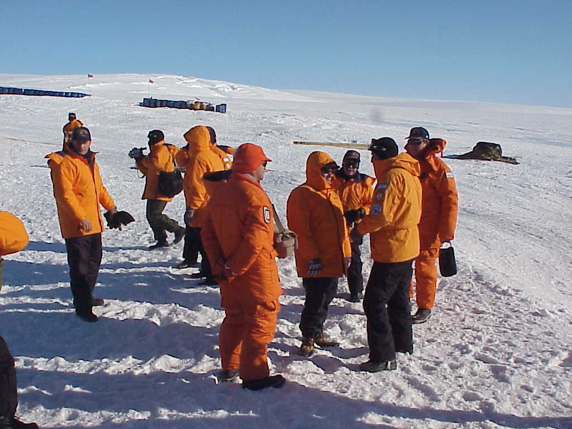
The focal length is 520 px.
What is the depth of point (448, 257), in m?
4.85
